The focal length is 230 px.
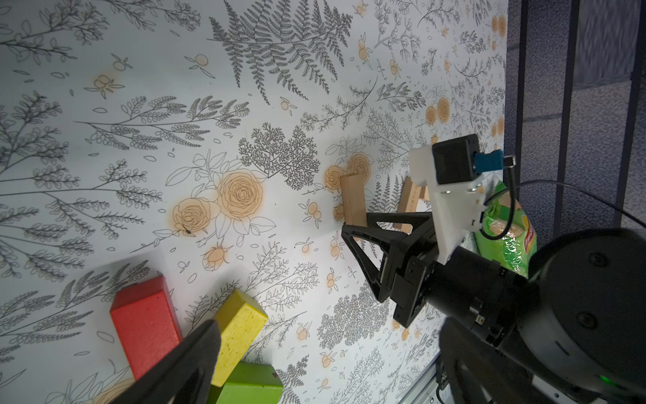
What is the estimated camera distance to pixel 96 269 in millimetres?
154

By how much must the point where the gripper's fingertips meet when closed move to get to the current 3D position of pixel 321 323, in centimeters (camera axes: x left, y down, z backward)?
(0.6, 8.8, -17.7)

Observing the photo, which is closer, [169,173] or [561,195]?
[169,173]

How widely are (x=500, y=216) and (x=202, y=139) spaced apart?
527 millimetres

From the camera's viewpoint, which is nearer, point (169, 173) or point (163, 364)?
point (163, 364)

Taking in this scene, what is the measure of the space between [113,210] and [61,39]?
100mm

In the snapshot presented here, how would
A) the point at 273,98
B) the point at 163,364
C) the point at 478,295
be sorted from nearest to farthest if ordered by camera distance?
1. the point at 163,364
2. the point at 478,295
3. the point at 273,98

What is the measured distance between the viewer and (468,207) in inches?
6.94

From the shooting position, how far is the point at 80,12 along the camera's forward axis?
0.14 metres

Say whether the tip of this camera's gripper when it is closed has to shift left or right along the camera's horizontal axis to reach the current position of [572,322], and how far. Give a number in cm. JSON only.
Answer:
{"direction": "right", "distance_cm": 13.3}

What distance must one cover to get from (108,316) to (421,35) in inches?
17.93

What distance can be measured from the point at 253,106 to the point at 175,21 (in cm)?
7.3

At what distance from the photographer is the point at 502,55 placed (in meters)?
0.50

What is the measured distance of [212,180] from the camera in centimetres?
19.0

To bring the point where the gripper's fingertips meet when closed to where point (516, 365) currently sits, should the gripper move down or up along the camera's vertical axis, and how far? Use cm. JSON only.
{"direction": "down", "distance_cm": 6.8}

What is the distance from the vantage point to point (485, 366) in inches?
2.54

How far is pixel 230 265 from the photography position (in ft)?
0.68

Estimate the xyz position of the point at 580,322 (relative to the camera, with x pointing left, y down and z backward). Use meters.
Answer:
(-0.137, 0.061, -0.121)

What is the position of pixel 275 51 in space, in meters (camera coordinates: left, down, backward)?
(0.047, -0.130, -0.211)

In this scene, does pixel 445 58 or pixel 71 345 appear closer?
pixel 71 345

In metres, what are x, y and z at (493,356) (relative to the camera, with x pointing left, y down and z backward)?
(-0.051, 0.044, -0.069)

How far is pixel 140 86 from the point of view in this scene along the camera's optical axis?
0.520ft

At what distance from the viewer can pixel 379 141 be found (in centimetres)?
30.2

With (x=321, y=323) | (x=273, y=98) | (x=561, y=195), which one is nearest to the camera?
(x=273, y=98)

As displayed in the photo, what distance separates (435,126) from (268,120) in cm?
28.9

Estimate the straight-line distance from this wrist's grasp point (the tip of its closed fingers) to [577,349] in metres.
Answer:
0.13

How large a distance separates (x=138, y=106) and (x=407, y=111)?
308 mm
